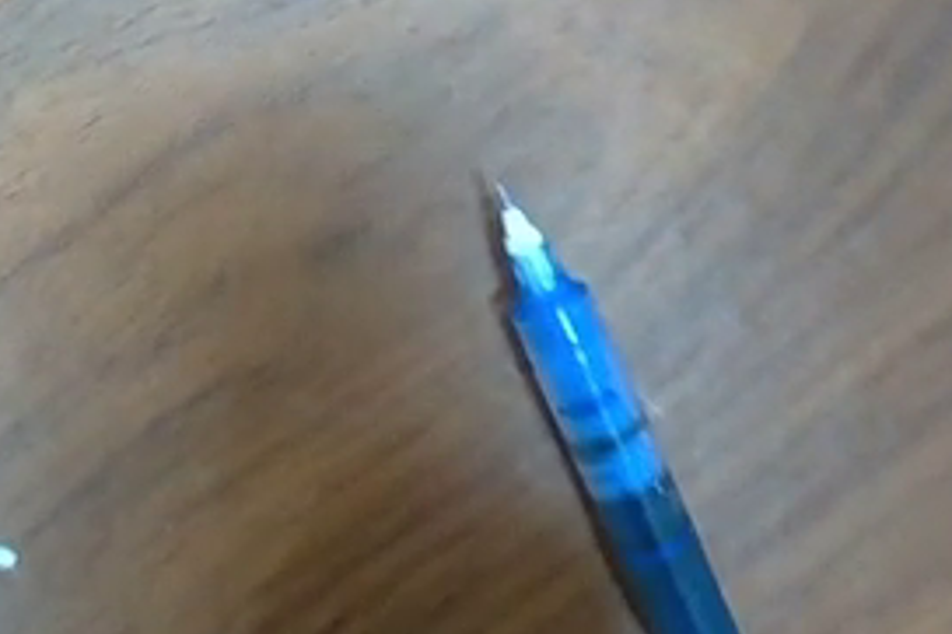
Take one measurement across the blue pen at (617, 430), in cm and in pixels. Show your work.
Real span ≈ 1.0 cm
Endpoints: (566, 453), (647, 418)
Span in pixels = √((647 − 566)² + (453 − 418)²) = 88 px
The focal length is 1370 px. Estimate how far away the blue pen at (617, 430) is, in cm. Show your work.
Distance = focal length × real span ÷ span in pixels = 1370 × 1.0 ÷ 88 = 15.6 cm
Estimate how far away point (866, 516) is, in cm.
17.6
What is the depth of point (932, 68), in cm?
16.2
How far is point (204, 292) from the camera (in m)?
0.151
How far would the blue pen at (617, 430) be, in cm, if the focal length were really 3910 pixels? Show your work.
Distance = focal length × real span ÷ span in pixels = 3910 × 1.0 ÷ 88 = 44.4 cm
